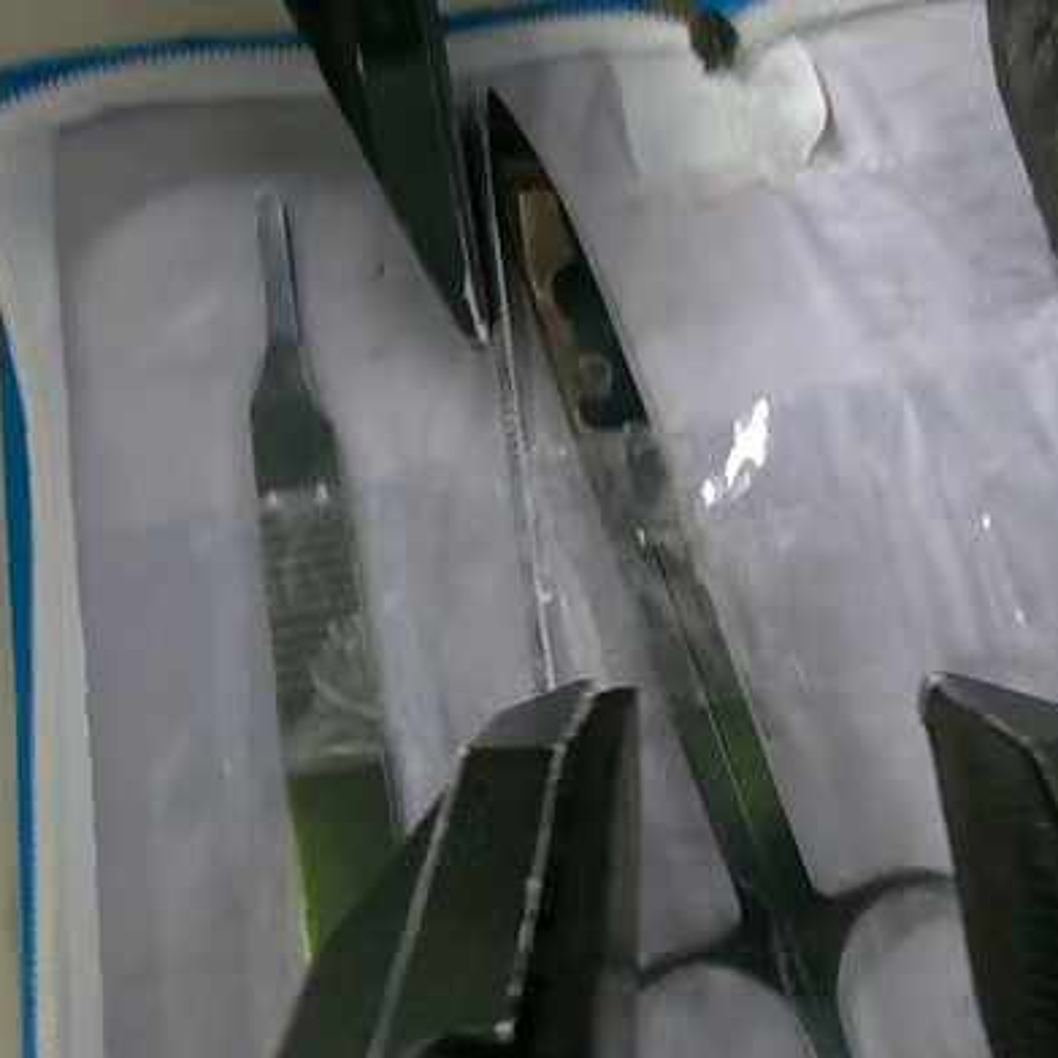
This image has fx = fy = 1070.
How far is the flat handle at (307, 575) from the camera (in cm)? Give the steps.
Real span ≈ 1.1 cm
Endpoints: (262, 581), (359, 570)
Apparent span = √((359 − 262)² + (581 − 570)²) = 98 px
Depth = focal length × real span / apparent span = 1070 × 1.1 / 98 = 12.0 cm
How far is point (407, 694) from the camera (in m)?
0.113
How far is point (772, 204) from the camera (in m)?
0.134
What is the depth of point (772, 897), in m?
0.109
